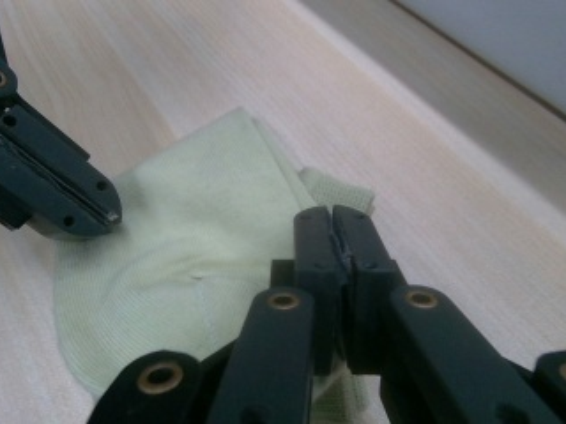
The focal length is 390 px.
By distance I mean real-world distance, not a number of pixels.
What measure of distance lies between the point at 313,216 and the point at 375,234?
0.056ft

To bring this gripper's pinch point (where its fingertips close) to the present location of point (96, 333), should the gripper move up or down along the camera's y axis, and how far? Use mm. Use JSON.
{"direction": "down", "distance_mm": 27}

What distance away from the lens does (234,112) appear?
15.7cm

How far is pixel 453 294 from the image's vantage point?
4.75 inches

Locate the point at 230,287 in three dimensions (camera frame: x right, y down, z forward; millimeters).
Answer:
(-15, 22, 113)

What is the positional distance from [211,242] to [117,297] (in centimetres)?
3.1

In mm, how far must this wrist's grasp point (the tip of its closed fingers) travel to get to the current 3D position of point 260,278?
22

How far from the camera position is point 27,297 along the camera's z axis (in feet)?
0.432

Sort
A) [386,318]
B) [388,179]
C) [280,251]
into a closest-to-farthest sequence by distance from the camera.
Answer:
[386,318], [280,251], [388,179]

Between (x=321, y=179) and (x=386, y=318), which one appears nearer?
(x=386, y=318)

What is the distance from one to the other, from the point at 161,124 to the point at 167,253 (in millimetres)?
65

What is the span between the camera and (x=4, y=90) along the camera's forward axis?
10.5 cm

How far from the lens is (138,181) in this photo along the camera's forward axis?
0.447 feet

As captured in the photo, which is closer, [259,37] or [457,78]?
[457,78]

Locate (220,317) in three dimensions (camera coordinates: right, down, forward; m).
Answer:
(-0.017, 0.029, 0.106)

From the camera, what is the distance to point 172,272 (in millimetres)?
117

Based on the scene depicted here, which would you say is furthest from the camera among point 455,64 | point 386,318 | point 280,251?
point 455,64

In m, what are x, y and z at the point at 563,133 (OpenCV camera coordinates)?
(0.108, -0.030, 0.144)

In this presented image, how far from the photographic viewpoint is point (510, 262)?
0.124m

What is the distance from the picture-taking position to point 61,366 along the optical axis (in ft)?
0.386

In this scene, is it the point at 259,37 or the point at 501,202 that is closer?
the point at 501,202

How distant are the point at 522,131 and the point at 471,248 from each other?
0.183 feet

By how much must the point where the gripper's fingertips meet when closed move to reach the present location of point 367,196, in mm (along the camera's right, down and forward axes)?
(18, -12, 22)

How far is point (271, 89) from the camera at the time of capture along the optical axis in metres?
0.165

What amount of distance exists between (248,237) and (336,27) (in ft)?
0.381

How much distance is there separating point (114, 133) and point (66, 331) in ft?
0.272

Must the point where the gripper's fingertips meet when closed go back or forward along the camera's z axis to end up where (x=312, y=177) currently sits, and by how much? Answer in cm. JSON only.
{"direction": "forward", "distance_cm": 2.0}
